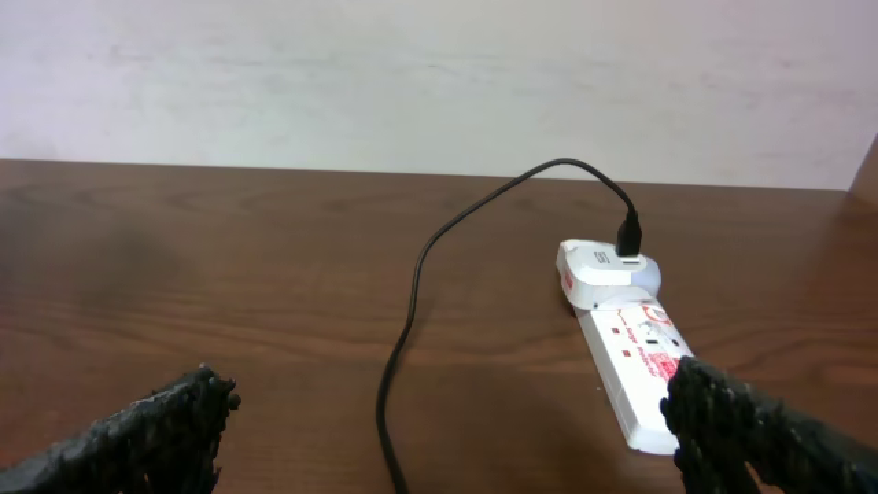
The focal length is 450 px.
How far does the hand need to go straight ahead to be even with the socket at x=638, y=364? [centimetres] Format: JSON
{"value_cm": 16.3}
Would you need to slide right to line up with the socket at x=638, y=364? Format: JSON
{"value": true}
